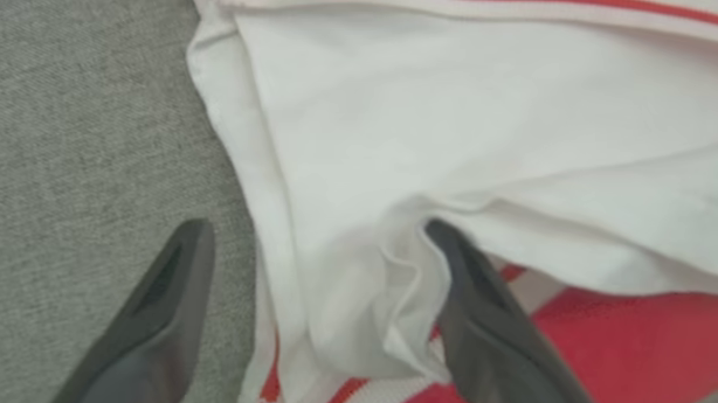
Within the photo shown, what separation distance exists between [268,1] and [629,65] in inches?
3.50

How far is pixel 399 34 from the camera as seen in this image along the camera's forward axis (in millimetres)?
140

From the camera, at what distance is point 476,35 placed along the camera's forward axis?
0.14 m

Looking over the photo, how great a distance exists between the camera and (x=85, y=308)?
130mm

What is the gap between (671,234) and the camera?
126mm

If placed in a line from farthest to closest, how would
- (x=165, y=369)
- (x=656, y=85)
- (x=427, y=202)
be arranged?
(x=656, y=85) → (x=427, y=202) → (x=165, y=369)

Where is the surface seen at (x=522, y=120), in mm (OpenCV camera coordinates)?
(37, -19, 136)

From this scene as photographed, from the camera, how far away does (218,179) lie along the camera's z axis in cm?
14.1

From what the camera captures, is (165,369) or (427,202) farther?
(427,202)

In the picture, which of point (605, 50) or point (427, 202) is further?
point (605, 50)

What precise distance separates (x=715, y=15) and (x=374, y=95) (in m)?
0.09

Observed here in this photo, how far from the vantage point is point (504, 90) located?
5.45 inches

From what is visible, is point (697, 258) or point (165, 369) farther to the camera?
point (697, 258)

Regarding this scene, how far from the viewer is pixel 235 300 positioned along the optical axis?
0.14m

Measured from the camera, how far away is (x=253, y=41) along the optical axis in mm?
137

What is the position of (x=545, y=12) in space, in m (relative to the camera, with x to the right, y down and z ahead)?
(0.045, -0.046, 0.144)

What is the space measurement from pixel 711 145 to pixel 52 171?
0.523 ft

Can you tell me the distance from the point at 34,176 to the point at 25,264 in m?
0.02

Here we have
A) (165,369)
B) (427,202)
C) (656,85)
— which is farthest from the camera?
(656,85)

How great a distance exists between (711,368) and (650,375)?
15 millimetres

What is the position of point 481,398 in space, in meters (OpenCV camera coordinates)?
(0.017, 0.028, 0.083)

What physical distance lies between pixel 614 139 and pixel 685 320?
0.150 feet

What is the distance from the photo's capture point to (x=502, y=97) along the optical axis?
13.8cm
